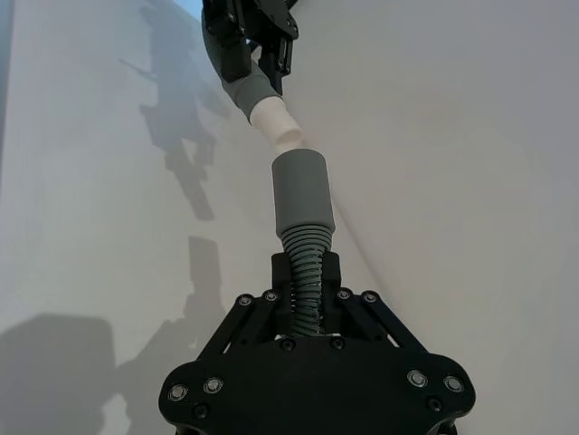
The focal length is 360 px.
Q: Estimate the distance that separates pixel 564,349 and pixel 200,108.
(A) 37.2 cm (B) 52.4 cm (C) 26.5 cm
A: B
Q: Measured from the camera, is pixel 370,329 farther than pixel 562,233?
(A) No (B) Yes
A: A
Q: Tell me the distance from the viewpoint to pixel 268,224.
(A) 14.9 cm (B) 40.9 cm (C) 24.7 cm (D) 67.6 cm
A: B
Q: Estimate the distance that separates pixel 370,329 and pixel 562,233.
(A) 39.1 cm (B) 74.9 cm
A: A
